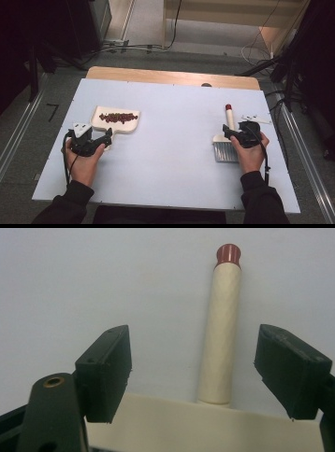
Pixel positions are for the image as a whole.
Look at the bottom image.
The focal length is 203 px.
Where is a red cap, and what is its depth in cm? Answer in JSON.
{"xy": [227, 254], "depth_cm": 17.9}
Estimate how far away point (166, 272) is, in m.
0.199
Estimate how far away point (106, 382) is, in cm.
7.1
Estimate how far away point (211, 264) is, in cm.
19.9
